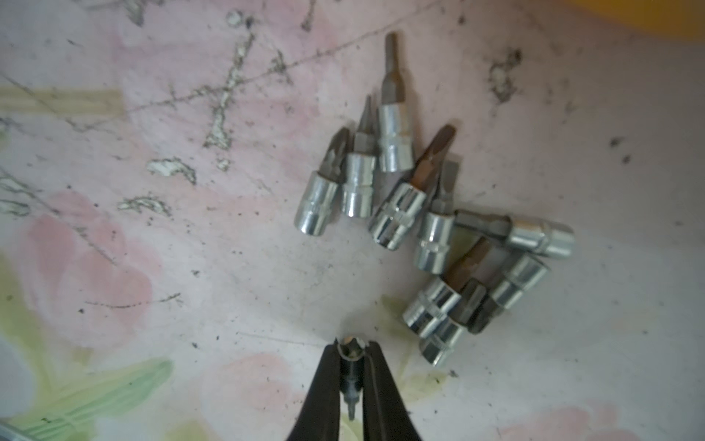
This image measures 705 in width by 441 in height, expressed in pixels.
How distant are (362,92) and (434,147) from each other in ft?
0.086

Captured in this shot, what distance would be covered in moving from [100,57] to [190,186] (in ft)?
0.145

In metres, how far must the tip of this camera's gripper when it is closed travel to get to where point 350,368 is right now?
0.008

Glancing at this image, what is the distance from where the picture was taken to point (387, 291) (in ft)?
0.309

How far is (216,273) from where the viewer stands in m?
0.099

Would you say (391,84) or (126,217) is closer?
(391,84)

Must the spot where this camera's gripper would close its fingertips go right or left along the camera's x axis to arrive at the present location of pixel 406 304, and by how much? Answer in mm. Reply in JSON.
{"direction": "right", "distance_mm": 22}

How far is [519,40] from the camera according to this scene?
0.222 feet

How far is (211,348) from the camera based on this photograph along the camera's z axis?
111 millimetres

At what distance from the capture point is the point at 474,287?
0.275ft

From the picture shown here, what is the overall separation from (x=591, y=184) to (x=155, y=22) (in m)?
0.142

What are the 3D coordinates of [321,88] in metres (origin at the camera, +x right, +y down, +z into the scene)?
(-0.008, -0.036, 0.076)

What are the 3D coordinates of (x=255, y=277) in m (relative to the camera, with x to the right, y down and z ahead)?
(-0.037, 0.023, 0.098)

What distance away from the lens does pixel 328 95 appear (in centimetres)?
7.6

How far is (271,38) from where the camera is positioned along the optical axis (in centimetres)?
7.3

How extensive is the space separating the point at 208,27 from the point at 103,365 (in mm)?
151

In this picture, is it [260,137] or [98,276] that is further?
[98,276]

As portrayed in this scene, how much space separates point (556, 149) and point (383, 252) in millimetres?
61

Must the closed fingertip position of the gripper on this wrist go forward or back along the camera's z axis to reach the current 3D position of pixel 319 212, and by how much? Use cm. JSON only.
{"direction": "back", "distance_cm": 1.7}

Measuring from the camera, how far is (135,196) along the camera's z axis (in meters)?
0.092

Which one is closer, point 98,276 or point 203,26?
point 203,26

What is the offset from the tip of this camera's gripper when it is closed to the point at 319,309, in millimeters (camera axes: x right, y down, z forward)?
(-12, -15, 4)

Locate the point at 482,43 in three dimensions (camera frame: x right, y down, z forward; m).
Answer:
(0.037, -0.044, 0.069)

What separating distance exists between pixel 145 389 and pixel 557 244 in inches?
7.31

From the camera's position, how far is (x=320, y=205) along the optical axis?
7.7 centimetres
